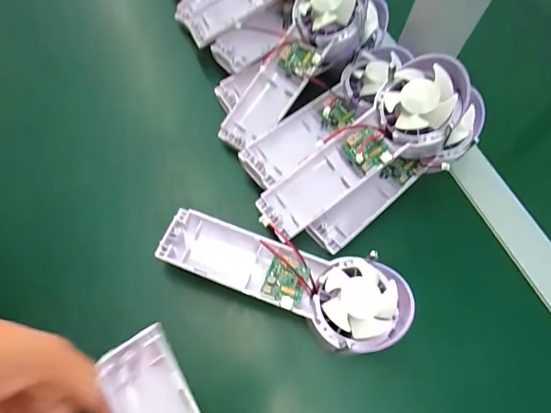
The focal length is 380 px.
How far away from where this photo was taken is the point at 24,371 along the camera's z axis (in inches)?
7.61

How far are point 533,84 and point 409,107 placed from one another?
667mm

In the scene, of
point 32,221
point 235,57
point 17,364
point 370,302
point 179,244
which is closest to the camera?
point 17,364

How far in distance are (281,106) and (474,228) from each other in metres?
0.192

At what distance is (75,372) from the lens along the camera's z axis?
21.3cm

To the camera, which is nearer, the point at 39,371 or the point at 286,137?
the point at 39,371

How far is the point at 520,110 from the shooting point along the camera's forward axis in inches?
32.04

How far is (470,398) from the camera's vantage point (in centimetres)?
31.7

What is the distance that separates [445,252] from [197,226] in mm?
213

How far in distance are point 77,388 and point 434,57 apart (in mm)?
311

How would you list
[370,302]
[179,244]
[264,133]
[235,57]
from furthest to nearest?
[235,57] > [264,133] > [179,244] > [370,302]

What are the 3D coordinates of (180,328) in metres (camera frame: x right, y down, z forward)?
(-0.079, 0.101, 0.316)

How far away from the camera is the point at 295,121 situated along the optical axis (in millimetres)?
332

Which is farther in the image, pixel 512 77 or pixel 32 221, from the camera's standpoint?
pixel 32 221

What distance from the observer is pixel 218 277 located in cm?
26.7

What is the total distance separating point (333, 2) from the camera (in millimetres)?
315

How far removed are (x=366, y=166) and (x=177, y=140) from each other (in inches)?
29.97

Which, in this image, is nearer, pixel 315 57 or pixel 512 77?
pixel 315 57

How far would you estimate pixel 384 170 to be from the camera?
31.6cm

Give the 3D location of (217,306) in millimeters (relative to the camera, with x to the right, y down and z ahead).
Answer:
(-47, 81, 307)

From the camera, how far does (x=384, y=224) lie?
0.339 meters

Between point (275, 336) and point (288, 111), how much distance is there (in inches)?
7.46

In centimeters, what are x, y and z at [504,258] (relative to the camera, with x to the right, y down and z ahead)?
(18.8, 4.3, 31.2)
